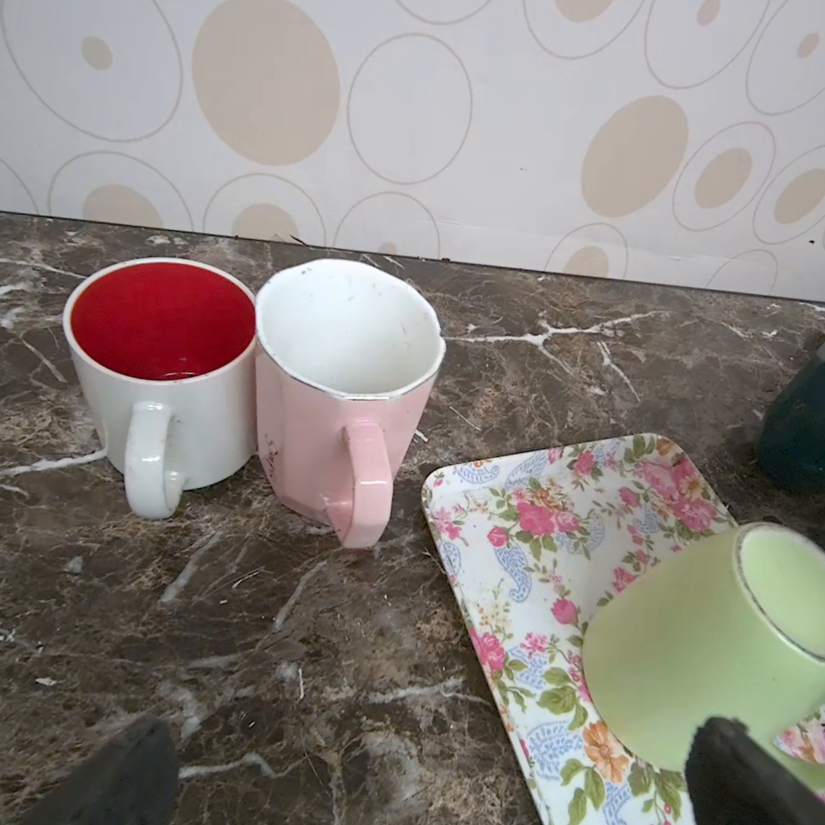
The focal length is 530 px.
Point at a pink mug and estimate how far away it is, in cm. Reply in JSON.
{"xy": [345, 325], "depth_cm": 26.6}
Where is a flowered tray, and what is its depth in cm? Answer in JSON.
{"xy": [549, 524], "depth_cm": 33.1}
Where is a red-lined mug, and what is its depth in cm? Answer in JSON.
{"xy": [157, 319], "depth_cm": 28.1}
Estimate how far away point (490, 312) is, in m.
0.458
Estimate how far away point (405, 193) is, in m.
0.478
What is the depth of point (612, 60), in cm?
43.6
